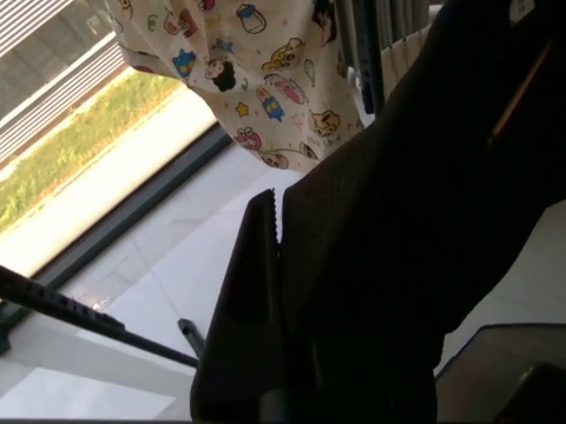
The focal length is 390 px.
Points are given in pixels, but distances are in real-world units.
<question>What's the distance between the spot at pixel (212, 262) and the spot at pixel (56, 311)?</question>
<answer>20.4 inches</answer>
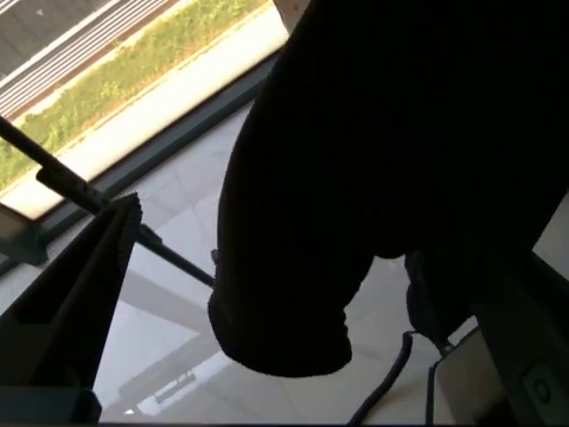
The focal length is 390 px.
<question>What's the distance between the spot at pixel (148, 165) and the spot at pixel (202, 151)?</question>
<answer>6.5 inches</answer>
